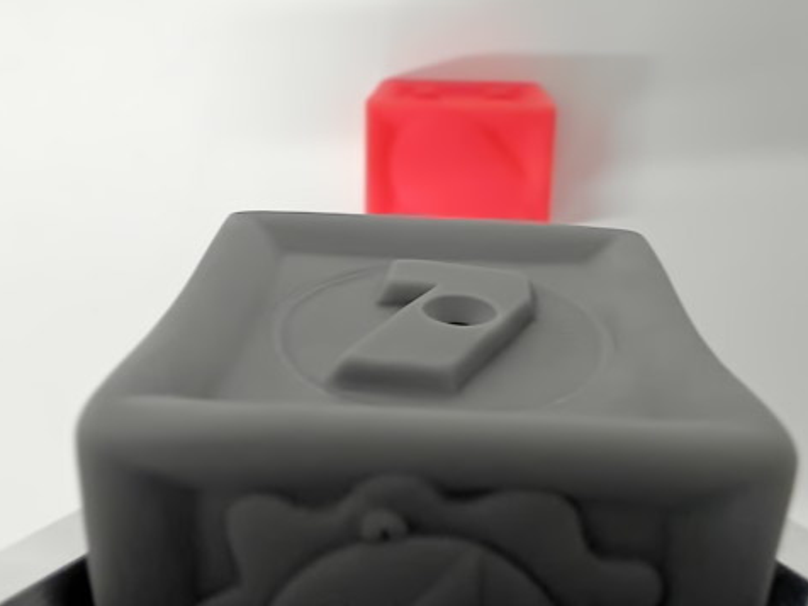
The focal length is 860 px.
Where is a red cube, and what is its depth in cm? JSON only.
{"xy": [455, 148], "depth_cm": 24.5}
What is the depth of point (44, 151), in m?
0.299
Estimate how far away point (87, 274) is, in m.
0.311
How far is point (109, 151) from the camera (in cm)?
29.8
